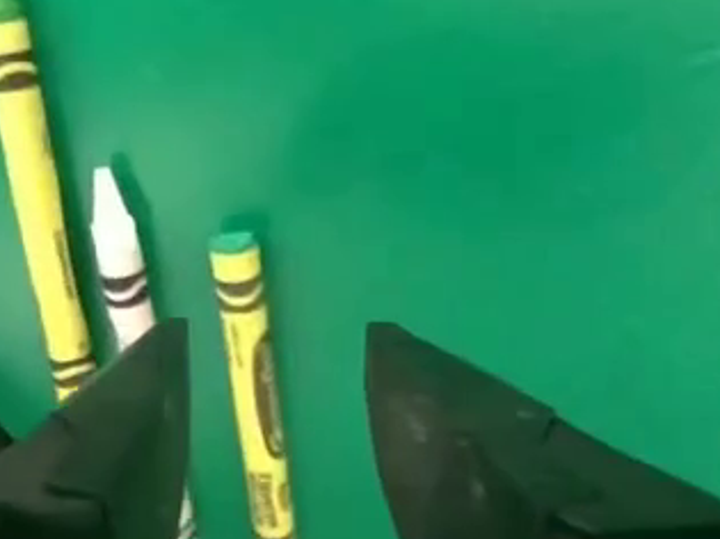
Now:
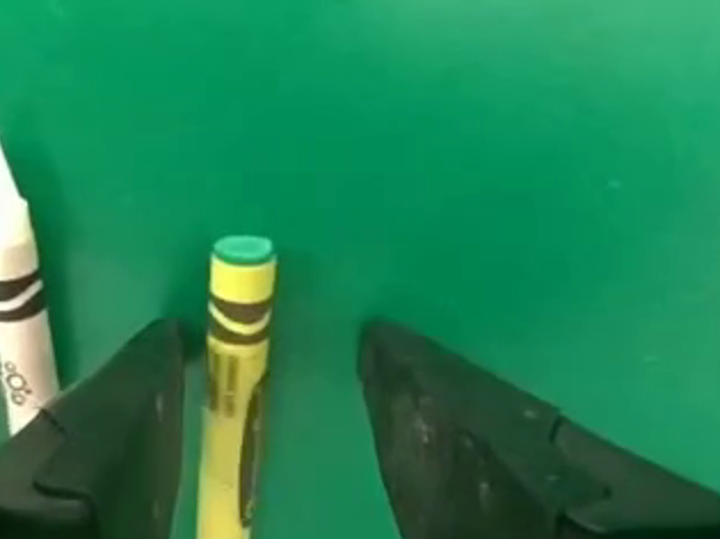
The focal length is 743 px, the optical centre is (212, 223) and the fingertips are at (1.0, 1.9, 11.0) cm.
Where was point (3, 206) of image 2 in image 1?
[117, 223]
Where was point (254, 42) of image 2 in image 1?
[296, 87]
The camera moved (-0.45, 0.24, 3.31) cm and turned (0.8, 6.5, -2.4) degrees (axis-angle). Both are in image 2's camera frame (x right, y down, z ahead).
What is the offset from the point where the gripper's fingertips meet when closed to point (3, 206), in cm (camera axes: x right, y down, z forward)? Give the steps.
Match in image 1: (117, 223)
Lens distortion: small
Without the rotation = (117, 223) rotated by (-0.8, -6.5, 2.4) degrees = (30, 228)
Shift in x = 30 - 3 = 27 px
Pixels from centre = 30 - 212 = -182 px
Depth = (focal length * move right - pixels from centre * move ahead) / shift = (743 * (-0.45) - (-182) * 3.31) / 27 = (-334.35 - (-602.42)) / 27 = 268.07 / 27 = 9.9 cm
Right of the camera = (x - centre x) * depth / focal length = (3 - 212) * 9.9 / 743 = -2.8 cm
Down from the camera = (y - centre y) * depth / focal length = (206 - 223) * 9.9 / 743 = -0.2 cm
Offset = (right, down, depth) - fingertips = (-2.8, -0.2, 9.9) - (1.0, 1.9, 11.0) = (-3.8, -2.1, -1.1) cm
If I closed now, would that point be between the fingertips? no
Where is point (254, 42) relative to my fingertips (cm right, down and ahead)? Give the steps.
Match in image 1: (296, 87)
Lens distortion: small
Without the rotation = (296, 87) rotated by (-0.8, -6.5, 2.4) degrees = (217, 100)
Shift in y = 100 - 42 = 58 px
Pixels from centre = 100 - 223 = -123 px
Depth = (focal length * move down - pixels from centre * move ahead) / shift = (743 * 0.24 - (-123) * 3.31) / 58 = (178.32 - (-407.13)) / 58 = 585.45 / 58 = 10.1 cm
Right of the camera = (x - centre x) * depth / focal length = (254 - 212) * 10.1 / 743 = 0.6 cm
Down from the camera = (y - centre y) * depth / focal length = (42 - 223) * 10.1 / 743 = -2.5 cm
Offset = (right, down, depth) - fingertips = (0.6, -2.5, 10.1) - (1.0, 1.9, 11.0) = (-0.4, -4.4, -0.9) cm
If I closed now, would that point be between the fingertips? no
